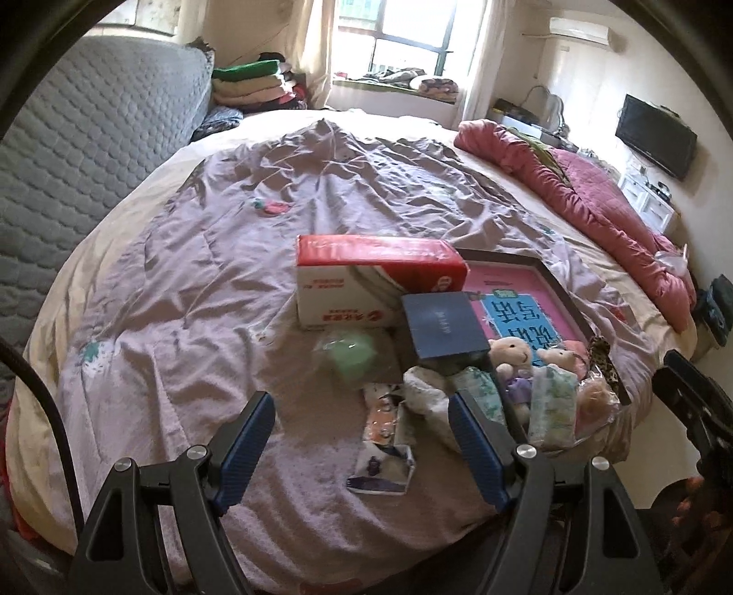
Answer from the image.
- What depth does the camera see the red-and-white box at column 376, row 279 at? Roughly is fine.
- Roughly 266 millimeters
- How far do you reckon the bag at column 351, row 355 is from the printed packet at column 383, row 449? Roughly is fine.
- Roughly 83 millimeters
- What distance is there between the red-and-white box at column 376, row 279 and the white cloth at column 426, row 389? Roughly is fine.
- Roughly 114 millimeters
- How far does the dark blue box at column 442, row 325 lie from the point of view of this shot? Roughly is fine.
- Roughly 252 millimeters
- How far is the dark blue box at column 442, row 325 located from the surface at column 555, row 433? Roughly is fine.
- Roughly 148 millimeters
